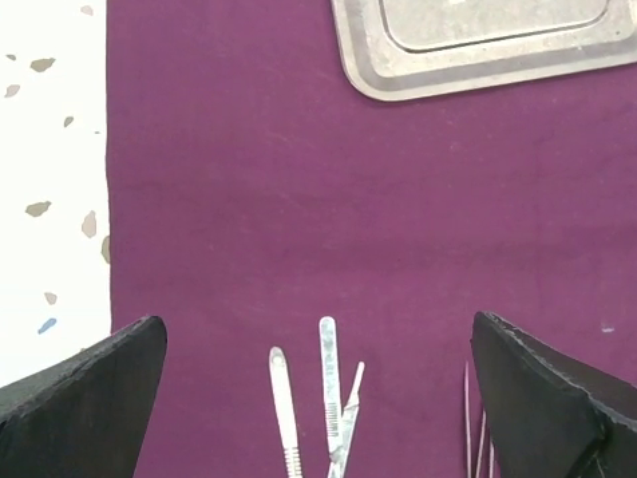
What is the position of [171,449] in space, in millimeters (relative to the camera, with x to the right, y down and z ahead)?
(-103, 148, 372)

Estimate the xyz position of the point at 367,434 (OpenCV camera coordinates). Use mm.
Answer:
(35, 138, 366)

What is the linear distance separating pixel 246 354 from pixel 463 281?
163 mm

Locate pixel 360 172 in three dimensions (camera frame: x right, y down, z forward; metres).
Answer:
(0.031, -0.048, 0.377)

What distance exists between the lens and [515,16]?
377 millimetres

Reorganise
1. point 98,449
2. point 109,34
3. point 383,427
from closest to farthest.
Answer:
point 98,449, point 383,427, point 109,34

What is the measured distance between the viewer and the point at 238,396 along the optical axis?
1.221 ft

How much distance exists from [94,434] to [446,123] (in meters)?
0.327

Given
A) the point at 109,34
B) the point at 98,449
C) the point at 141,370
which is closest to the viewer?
the point at 98,449

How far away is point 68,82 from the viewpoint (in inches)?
15.39

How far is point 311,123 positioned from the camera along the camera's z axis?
38.1 cm

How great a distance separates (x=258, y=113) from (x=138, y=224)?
0.118 metres

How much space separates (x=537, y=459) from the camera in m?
0.099

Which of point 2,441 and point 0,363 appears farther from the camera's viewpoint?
point 0,363

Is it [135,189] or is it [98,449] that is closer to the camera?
[98,449]

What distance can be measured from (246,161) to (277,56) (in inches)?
3.18

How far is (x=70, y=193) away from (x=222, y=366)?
0.547 feet

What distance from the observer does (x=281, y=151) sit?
14.98 inches

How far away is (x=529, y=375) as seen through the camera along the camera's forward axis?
10.2 cm

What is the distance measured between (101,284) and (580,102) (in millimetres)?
373

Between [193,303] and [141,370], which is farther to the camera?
[193,303]

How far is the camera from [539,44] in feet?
1.230

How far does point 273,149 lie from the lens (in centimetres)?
38.1
